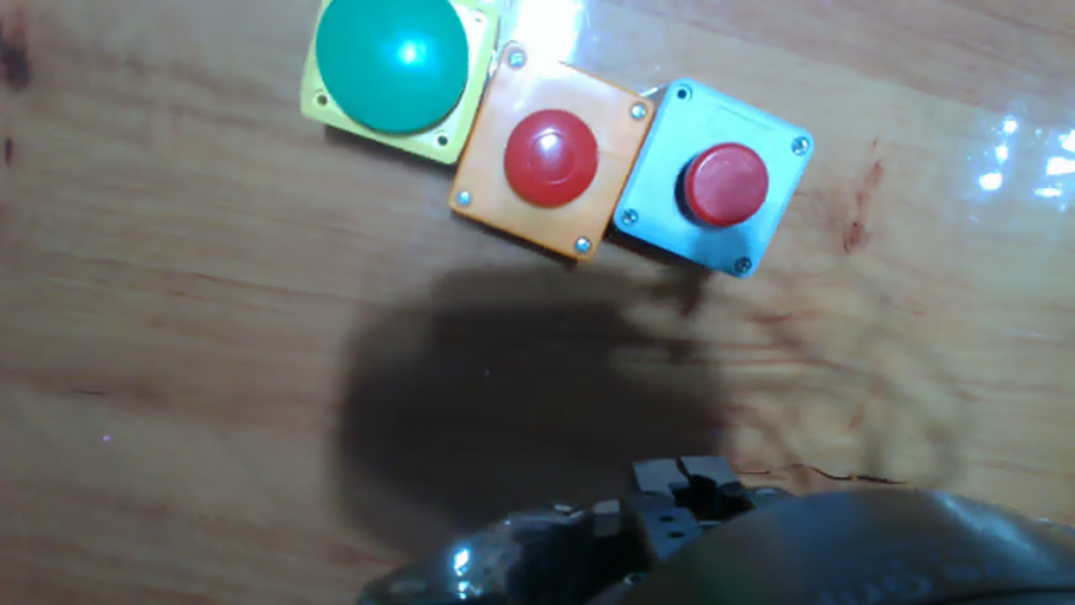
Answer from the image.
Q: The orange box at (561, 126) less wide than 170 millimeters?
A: yes
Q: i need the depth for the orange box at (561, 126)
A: around 33 centimeters
